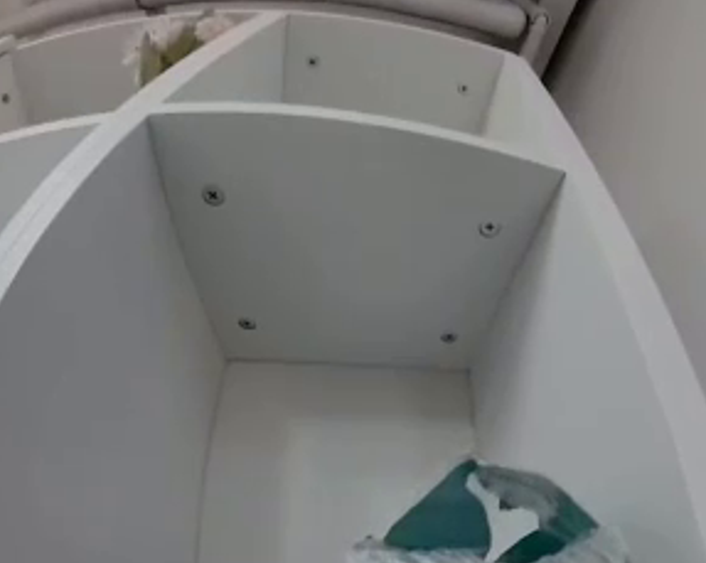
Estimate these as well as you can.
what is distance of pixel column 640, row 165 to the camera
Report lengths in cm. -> Approximately 61.5 cm.
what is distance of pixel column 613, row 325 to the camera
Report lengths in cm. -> Approximately 14.7 cm.
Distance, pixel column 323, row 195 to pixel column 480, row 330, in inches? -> Approximately 7.3 in.
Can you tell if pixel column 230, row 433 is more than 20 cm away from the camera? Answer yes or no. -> Yes.
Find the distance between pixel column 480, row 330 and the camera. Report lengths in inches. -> Approximately 13.4 in.
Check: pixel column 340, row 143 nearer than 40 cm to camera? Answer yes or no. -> Yes.
